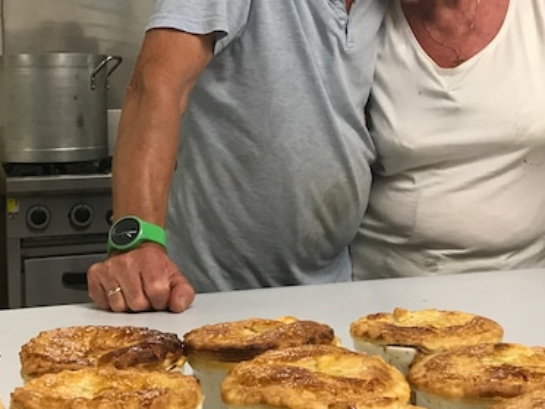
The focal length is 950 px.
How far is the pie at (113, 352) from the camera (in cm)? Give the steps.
Endpoints: (19, 355), (183, 344)
True span ≈ 13.4 cm
Span in the image = √((183 - 19)² + (355 - 344)²) = 164 px
Distance = focal length × true span / span in the image = 950 × 13.4 / 164 = 77.6 cm
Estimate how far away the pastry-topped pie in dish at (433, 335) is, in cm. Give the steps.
Endpoints: (358, 350), (494, 320)
True span ≈ 12.0 cm
Span in the image = √((494 - 358)² + (350 - 320)²) = 139 px
Distance = focal length × true span / span in the image = 950 × 12.0 / 139 = 82.0 cm
